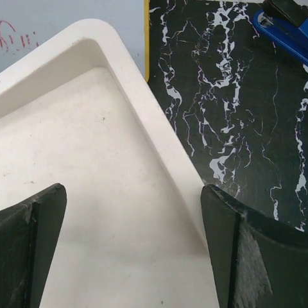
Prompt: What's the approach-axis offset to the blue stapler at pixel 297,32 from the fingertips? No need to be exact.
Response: 32 centimeters.

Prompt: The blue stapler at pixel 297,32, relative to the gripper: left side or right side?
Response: Right.

